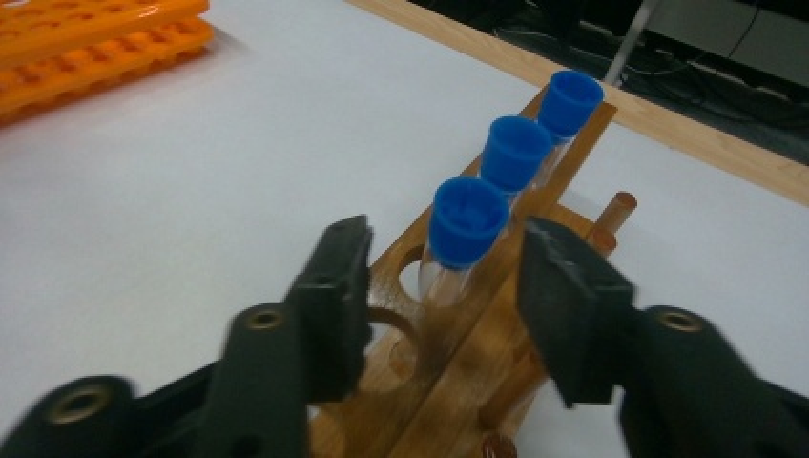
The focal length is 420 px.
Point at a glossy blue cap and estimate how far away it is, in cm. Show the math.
Pixel: (470, 208)
Edges: (442, 264), (483, 182)
Size in the image = √((483 − 442)² + (264 − 182)²) = 92 px
Real size ≈ 1.7 cm
Depth = focal length × real size ÷ size in the image = 420 × 1.7 ÷ 92 = 7.8 cm
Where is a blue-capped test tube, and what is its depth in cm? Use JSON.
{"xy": [575, 94], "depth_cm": 12.6}
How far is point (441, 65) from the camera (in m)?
0.374
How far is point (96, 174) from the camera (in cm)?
25.2
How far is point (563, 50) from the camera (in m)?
1.787
